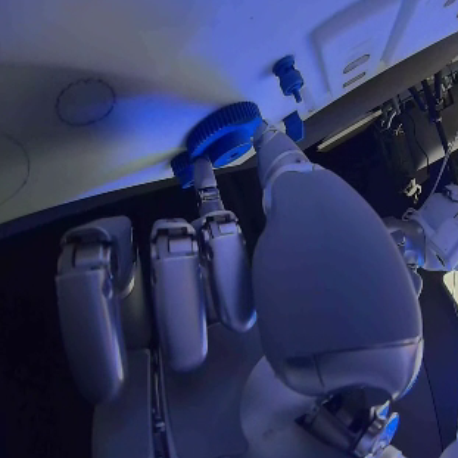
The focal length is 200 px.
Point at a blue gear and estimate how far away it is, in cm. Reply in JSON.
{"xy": [224, 134], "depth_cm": 13.0}
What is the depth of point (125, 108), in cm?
7.2
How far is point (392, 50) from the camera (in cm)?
13.2
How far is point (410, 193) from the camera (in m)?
1.92
